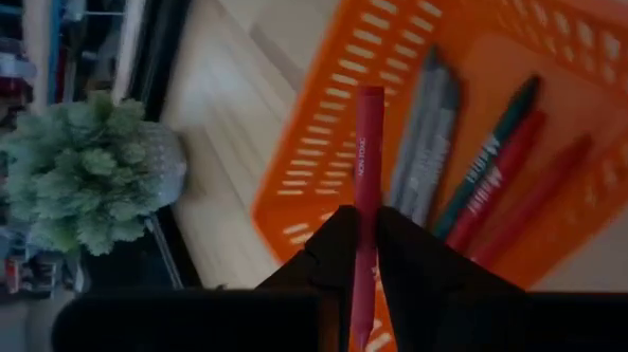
### would 0.7 in of forward travel leave the gripper short of the red crayon located at column 512, row 158
Reply YES or NO.
YES

### how far the teal crayon located at column 519, row 109 from gripper fingers
I need it in inches. No need to be exact.
3 in

### Which way should the end effector shift to line up with the red crayon located at column 512, row 158, left or right?
Right

